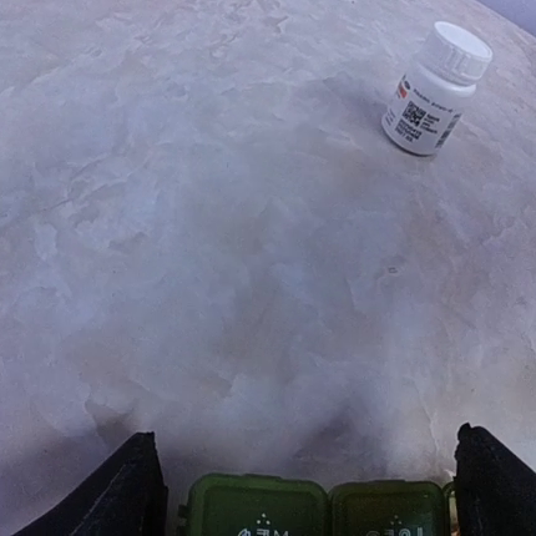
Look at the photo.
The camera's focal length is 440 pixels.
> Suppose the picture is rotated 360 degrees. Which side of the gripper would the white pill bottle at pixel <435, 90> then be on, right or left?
Right.
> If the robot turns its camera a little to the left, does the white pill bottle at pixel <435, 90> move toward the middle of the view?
No.
